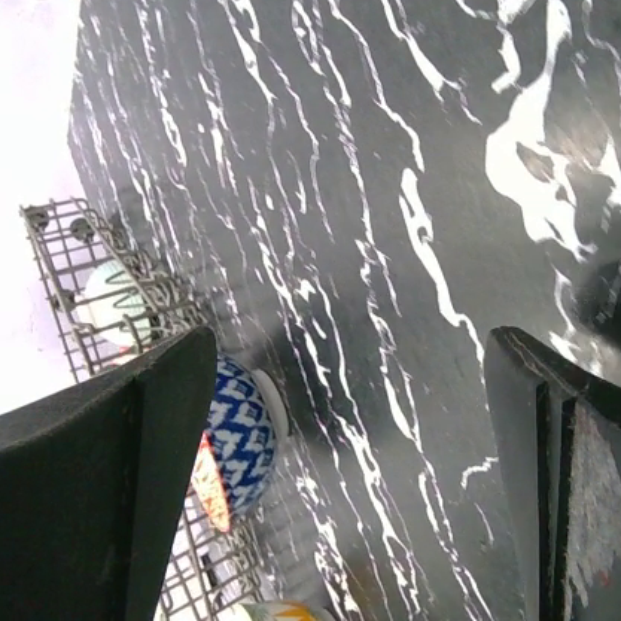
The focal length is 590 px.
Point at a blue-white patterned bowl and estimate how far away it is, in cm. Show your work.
Pixel: (247, 413)
Endpoints: (231, 515), (256, 372)
Size in pixels = √((256 - 231)² + (515 - 372)²) = 145 px
Physical size ≈ 8.4 cm
Distance = focal length × physical size / size in pixels = 590 × 8.4 / 145 = 34.2 cm
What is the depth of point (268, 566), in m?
0.56
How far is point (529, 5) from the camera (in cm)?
13.2
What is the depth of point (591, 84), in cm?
12.5
